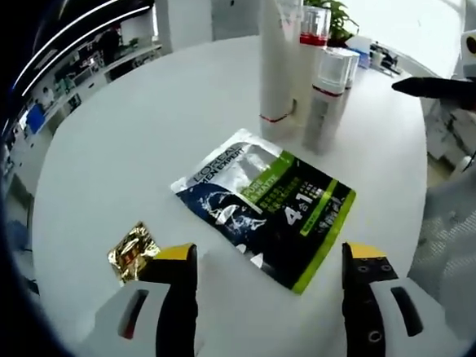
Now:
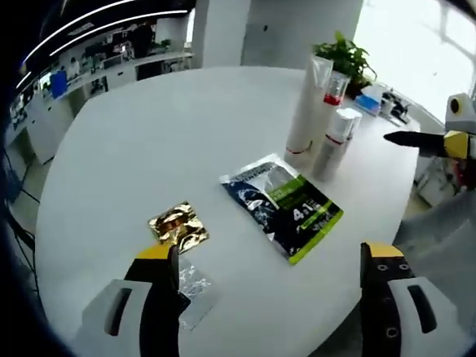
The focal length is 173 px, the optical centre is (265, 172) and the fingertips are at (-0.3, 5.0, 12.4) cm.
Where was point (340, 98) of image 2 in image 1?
[323, 37]
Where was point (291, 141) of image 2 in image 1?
[265, 104]
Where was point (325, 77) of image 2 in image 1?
[295, 7]
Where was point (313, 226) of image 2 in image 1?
[318, 226]
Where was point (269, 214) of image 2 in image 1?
[249, 225]
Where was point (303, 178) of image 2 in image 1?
[290, 154]
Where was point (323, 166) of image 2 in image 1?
[316, 133]
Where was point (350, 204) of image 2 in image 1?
[362, 178]
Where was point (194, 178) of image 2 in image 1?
[147, 190]
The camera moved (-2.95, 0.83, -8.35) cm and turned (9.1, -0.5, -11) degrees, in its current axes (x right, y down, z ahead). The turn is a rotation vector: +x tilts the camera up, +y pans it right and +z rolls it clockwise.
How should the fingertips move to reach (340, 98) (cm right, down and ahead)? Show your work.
In image 1: (323, 37)
Lens distortion: too large to triangulate
Estimated depth ≈ 24.7 cm
Right of the camera ≈ 12.4 cm
Down from the camera ≈ -12.3 cm
From the fingertips = (right, down, depth) - fingertips = (12.4, -12.3, 24.7) - (-0.3, 5.0, 12.4) = (12.7, -17.3, 12.3) cm
Between the fingers? no
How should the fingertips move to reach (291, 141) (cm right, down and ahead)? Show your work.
In image 1: (265, 104)
Lens distortion: small
Without the rotation = (265, 104) rotated by (-9.1, 0.5, 11) degrees = (276, 135)
Disparity in x = 276 - 291 = -15 px
Pixels from centre = 276 - 265 = 11 px
Depth = (focal length × move right - pixels from centre × move ahead) / disparity = (173 × (-2.95) - 11 × (-8.35)) / (-15) = (-510.35 - (-91.85)) / (-15) = -418.5 / (-15) = 27.9 cm
Right of the camera = (x - centre x) × depth / focal length = (291 - 265) × 27.9 / 173 = 4.2 cm
Down from the camera = (y - centre y) × depth / focal length = (141 - 172) × 27.9 / 173 = -5.0 cm
From the fingertips = (right, down, depth) - fingertips = (4.2, -5.0, 27.9) - (-0.3, 5.0, 12.4) = (4.5, -10.0, 15.5) cm
Between the fingers? no
